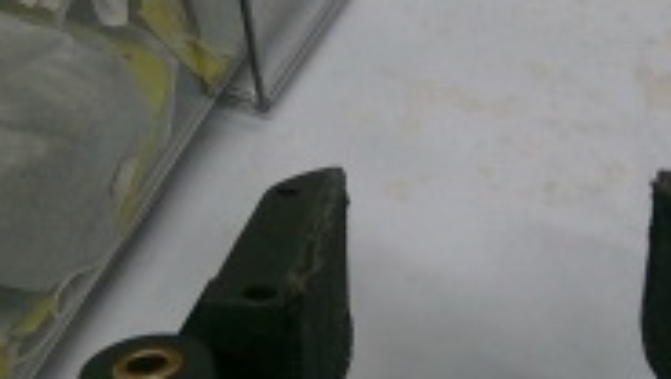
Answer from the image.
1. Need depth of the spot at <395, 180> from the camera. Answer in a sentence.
The spot at <395, 180> lies at roughly 14.5 cm from the camera.
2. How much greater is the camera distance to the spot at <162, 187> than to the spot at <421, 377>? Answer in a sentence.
The camera's distance to the spot at <162, 187> is greater than its distance to the spot at <421, 377> by 2.3 cm.
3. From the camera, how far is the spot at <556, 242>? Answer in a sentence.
The estimated depth of the spot at <556, 242> from the camera is 13.5 cm.
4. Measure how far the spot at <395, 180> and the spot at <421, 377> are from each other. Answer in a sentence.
The segment joining the spot at <395, 180> and the spot at <421, 377> has a length of 3.9 cm.
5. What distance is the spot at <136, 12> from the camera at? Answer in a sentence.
In this image, the depth of the spot at <136, 12> is roughly 12.4 cm.
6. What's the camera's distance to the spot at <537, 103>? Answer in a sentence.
Looking through the camera, the spot at <537, 103> is about 15.5 cm away.
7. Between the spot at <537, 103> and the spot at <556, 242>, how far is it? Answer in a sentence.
The vector from the spot at <556, 242> to the spot at <537, 103> has a length of 3.3 cm.
